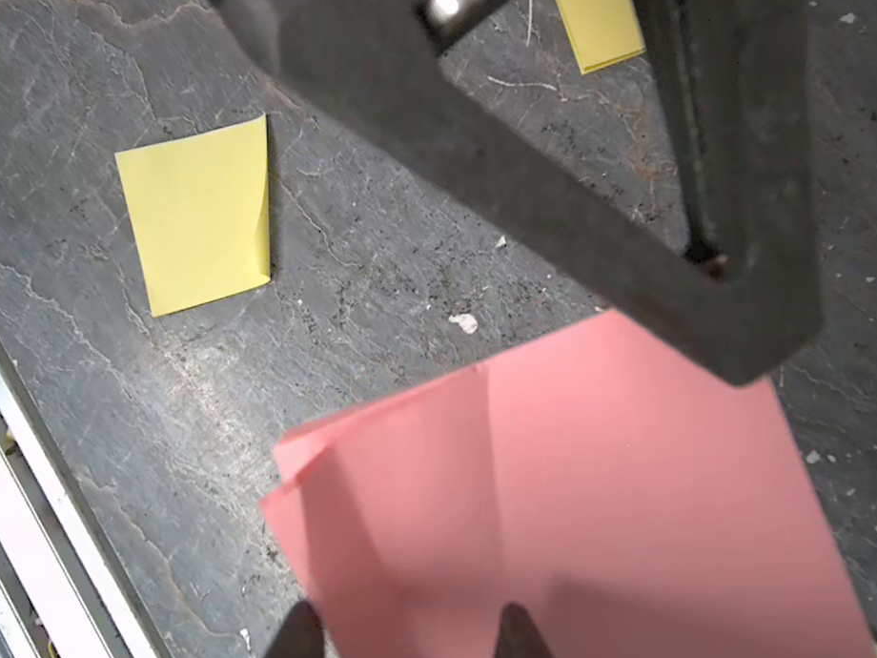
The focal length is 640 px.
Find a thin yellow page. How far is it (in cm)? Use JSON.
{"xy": [197, 179], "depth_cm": 30.8}
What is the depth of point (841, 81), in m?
0.289
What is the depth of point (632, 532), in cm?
9.6
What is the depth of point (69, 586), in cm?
29.9
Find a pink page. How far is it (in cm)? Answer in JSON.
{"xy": [592, 485], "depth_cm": 9.6}
